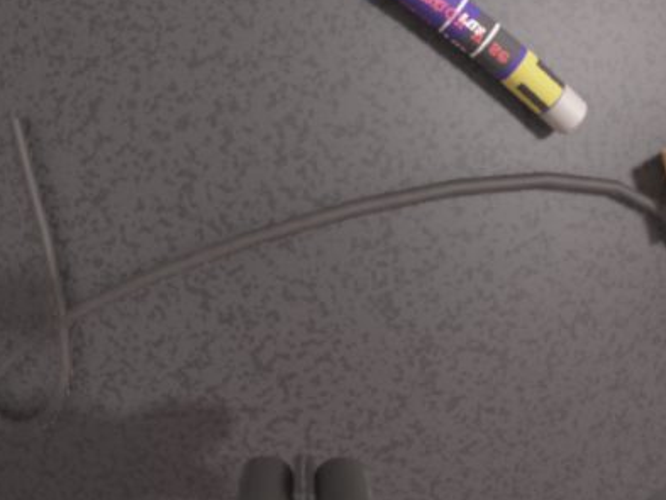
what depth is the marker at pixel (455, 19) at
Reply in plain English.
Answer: Approximately 15.4 centimeters.
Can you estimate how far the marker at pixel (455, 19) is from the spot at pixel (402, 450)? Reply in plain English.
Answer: 15.9 centimeters or so.
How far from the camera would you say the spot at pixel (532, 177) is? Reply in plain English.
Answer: The depth is 17.4 centimeters.
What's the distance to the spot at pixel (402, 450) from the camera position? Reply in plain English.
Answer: Its depth is about 19.8 centimeters.
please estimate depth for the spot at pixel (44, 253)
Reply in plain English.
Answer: Roughly 17.0 centimeters from the viewpoint.
